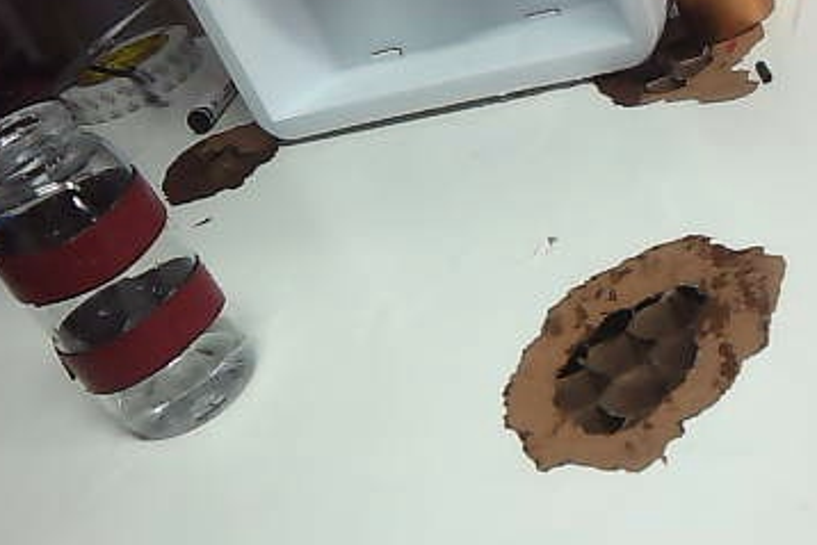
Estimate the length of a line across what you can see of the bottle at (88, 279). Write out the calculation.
True size ~ 6.0 cm
Endpoints: (37, 317), (168, 222)
Apparent size = sqrt((168 - 37)**2 + (317 - 222)**2) = 162 px
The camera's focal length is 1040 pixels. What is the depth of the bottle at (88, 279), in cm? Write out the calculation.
Distance from the camera = focal length * true size / apparent size = 1040 * 6.0 / 162 = 38.5 cm
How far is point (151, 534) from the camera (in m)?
0.383
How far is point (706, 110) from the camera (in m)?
0.478
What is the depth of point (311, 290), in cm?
48.4
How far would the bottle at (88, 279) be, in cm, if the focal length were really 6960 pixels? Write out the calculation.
Distance from the camera = focal length * true size / apparent size = 6960 * 6.0 / 162 = 257.8 cm
